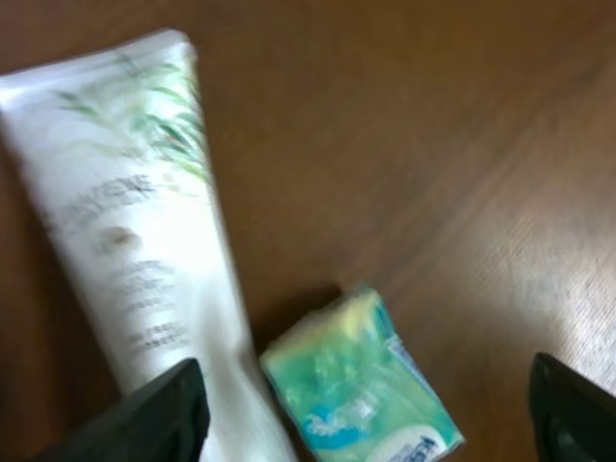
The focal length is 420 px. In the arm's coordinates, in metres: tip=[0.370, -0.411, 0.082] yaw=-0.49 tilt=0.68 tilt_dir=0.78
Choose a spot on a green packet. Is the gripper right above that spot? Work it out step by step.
Green packet: at (358, 397)
Spot straight below the gripper: (333, 356)
Error right in the image ≈ 0.009 m
Error up in the image ≈ -0.013 m
Image right, in the arm's axes = (cos(yaw), sin(yaw)) = (cos(-0.49), sin(-0.49)) = (0.882, -0.471)
Image up, in the arm's axes = (-sin(yaw), cos(yaw)) = (0.471, 0.882)
Move = error right × image right + error up × image up = 0.009 × (0.882, -0.471) + (-0.013) × (0.471, 0.882) = (0.002, -0.016) m
Target = tip + move = (0.370, -0.411) + (0.002, -0.016) = (0.372, -0.427) m
Length of the move = √(0.002² + (-0.016)²) = 0.016 m
Lined up (within 0.02 m)? 0.016 < 0.02, so yes
